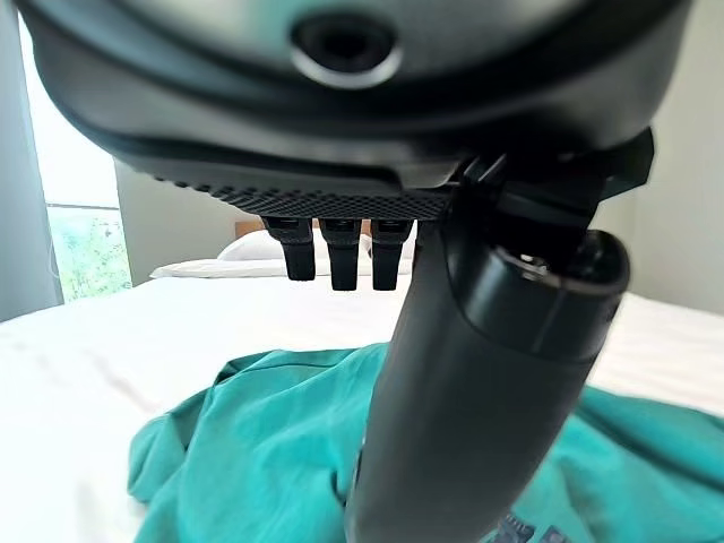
**So how far is the spot at [433, 239] from the spot at [97, 413], in m? No need to be exact.**
0.38 m.

**How far away from the viewer does the spot at [250, 399] sit, in m? No need to be exact.**
0.26 m.

**Which is further into the scene, the spot at [35, 509] or the spot at [455, 315]?**
The spot at [35, 509].

**The spot at [335, 442] or the spot at [433, 239], which one's closer?**
The spot at [433, 239].

**For this image, determine the depth of the spot at [577, 425]. In m, please. No need to be exact.**
0.24 m.

**For this image, determine the depth of the spot at [97, 413]. In m, please. No need to be exact.**
0.31 m.

**So how far is the spot at [250, 399] from the spot at [335, 442], in m? No need to be exact.**
0.09 m.

**Using depth, how far is the spot at [35, 509] from the spot at [455, 315], in m? No need to be exact.**
0.29 m.

